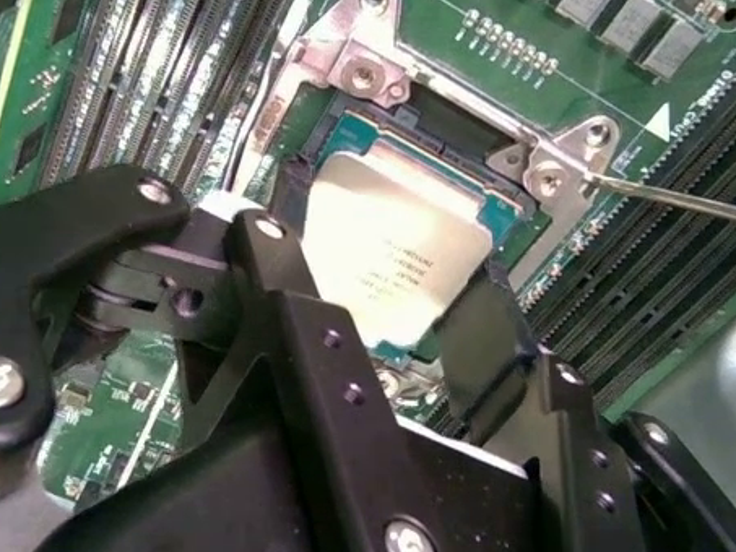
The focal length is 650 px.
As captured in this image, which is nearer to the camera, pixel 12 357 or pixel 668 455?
pixel 12 357

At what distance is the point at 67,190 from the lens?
93mm

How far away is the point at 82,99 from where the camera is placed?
0.435 ft

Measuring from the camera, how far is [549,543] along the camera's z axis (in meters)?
0.083

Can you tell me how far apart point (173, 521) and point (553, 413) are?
68 millimetres

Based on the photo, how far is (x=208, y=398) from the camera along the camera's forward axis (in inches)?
4.07

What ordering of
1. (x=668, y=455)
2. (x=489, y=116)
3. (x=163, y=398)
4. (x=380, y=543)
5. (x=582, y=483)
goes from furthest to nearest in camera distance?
(x=163, y=398) > (x=489, y=116) > (x=668, y=455) > (x=582, y=483) > (x=380, y=543)

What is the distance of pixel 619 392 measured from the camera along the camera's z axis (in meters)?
0.180

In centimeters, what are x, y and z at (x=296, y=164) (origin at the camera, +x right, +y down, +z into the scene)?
(-1.6, -2.4, 13.9)

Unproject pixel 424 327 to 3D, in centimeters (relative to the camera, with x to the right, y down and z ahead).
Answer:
(1.4, 1.3, 15.9)

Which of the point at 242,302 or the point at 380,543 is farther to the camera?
the point at 242,302

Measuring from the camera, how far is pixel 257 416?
0.080 metres

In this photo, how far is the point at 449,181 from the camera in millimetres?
140

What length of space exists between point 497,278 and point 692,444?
6.9 cm

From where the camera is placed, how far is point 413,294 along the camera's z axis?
15.4 cm

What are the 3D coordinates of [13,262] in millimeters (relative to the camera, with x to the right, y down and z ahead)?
(-43, -2, 75)

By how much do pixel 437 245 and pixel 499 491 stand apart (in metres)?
0.067

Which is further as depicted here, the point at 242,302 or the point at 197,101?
the point at 197,101

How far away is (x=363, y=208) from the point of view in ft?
0.464

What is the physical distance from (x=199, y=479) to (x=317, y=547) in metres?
0.014

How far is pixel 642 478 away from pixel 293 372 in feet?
0.227

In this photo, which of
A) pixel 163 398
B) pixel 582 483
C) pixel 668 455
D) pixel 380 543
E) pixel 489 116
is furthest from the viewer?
pixel 163 398

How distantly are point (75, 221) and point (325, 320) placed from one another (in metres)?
0.038
